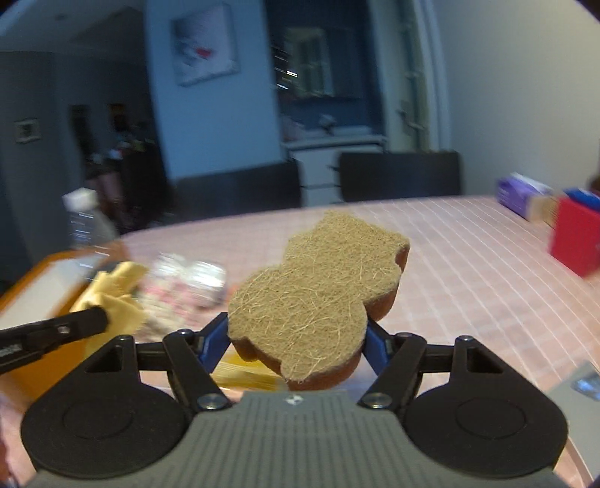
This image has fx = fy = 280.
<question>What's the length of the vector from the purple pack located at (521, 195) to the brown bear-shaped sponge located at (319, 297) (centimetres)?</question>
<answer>68.6</answer>
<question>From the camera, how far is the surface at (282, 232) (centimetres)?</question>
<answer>62.3</answer>
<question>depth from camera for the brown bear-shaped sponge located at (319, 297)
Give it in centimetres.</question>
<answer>12.1</answer>
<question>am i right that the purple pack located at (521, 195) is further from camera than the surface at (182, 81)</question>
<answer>no</answer>
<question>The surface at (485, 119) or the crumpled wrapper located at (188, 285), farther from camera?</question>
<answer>surface at (485, 119)</answer>
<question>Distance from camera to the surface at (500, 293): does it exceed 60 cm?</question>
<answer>no</answer>
